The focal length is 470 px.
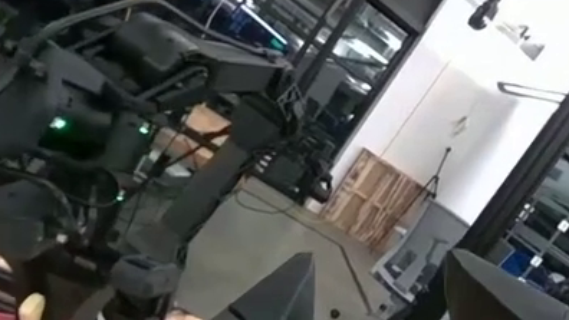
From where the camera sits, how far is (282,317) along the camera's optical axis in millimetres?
70

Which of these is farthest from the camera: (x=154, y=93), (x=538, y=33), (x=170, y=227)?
(x=538, y=33)

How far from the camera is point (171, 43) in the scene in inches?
15.85

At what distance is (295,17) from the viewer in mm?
4544

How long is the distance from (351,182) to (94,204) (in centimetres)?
487.6

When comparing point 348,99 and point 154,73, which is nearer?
point 154,73

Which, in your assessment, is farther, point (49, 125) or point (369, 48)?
point (369, 48)

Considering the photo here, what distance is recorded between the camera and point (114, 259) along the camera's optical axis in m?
0.417

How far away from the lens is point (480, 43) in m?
4.714

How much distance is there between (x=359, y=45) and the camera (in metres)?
4.976

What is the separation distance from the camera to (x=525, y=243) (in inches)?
172.40

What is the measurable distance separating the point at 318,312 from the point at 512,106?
305.2 centimetres

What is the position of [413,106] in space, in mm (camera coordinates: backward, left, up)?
(-4876, -1374, 565)

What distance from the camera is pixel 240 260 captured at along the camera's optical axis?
3316mm

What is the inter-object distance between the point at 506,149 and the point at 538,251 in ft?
3.605

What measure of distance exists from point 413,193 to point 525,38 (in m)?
1.948

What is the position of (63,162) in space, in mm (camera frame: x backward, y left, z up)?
(-356, 157, -3)

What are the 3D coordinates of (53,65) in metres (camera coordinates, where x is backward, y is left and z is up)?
(-0.325, 0.147, 0.060)

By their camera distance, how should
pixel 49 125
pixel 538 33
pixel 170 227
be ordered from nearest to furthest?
pixel 49 125 → pixel 170 227 → pixel 538 33

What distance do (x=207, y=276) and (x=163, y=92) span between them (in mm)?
2635

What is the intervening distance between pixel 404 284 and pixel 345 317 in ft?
1.904

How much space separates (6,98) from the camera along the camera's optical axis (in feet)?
1.064
